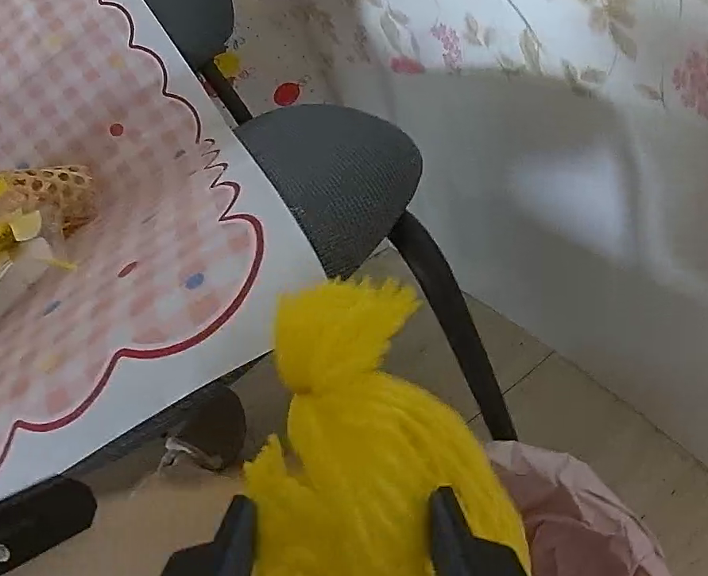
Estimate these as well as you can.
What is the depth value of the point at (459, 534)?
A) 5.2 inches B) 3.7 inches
B)

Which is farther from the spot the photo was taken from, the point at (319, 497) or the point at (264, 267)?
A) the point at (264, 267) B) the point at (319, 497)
A)

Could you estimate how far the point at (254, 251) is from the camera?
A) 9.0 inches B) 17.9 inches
A)

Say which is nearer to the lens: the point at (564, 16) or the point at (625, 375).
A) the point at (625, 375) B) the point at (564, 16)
B)

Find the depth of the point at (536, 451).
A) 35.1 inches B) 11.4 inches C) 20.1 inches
B)

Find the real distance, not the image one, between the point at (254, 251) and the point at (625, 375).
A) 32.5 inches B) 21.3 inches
B)

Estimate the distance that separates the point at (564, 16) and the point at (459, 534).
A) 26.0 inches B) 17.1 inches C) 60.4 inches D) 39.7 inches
B)

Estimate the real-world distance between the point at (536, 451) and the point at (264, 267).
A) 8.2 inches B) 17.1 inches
A)

